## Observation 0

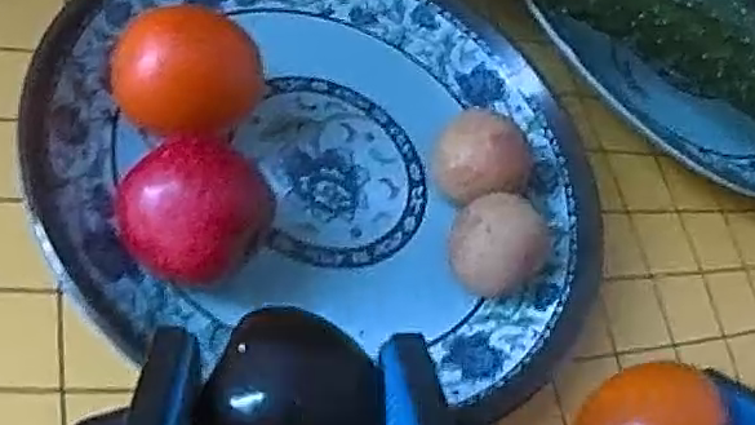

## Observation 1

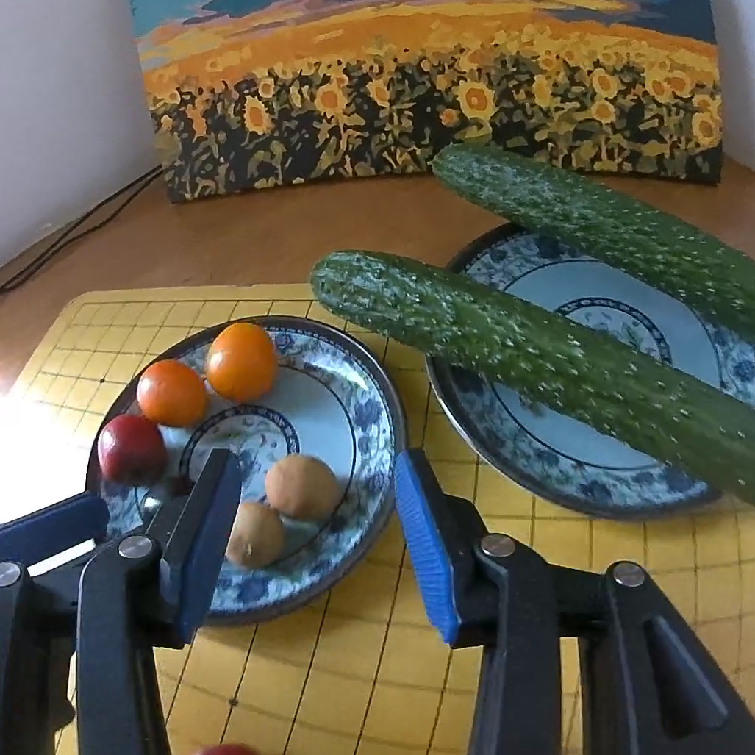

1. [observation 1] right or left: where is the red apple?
left
